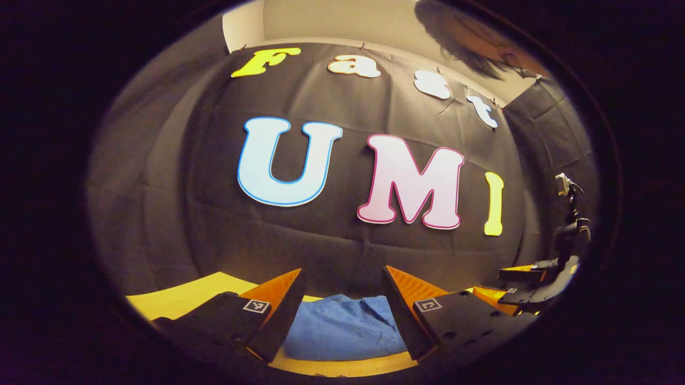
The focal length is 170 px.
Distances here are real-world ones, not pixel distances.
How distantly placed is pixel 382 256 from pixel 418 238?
0.130 meters

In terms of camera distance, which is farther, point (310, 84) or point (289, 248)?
point (310, 84)

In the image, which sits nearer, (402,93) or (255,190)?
(255,190)

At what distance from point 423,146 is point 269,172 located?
51.3 cm

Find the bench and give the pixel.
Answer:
(181, 297)

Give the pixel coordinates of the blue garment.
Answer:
(343,329)

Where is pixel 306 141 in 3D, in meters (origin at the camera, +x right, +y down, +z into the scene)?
(-0.111, -0.197, 0.509)

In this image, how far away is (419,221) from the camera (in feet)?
1.616

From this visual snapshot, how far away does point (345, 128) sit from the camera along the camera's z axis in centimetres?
52.2

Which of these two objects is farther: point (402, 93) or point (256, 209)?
point (402, 93)

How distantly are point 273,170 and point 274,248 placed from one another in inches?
10.86

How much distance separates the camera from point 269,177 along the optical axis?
0.488 meters

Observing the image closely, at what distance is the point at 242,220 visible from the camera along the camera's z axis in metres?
0.483

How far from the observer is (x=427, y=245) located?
1.597 feet

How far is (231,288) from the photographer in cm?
39.7

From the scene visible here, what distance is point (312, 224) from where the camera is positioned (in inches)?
19.34

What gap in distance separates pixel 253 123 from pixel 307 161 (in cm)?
27.3

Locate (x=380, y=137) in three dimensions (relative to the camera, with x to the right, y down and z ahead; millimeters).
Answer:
(127, -220, 517)

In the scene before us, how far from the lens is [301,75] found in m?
0.537
